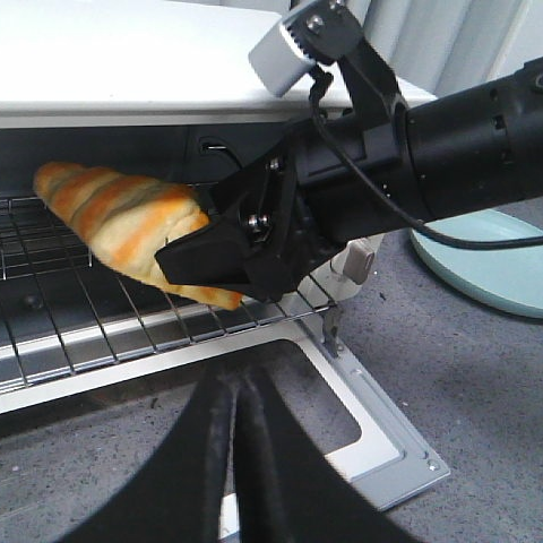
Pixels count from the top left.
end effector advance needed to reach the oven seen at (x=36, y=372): 0.182 meters
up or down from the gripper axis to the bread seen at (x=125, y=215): down
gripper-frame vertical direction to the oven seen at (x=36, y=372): down
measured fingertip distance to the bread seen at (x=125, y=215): 0.226 meters
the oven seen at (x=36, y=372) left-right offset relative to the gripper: left by 0.112 meters
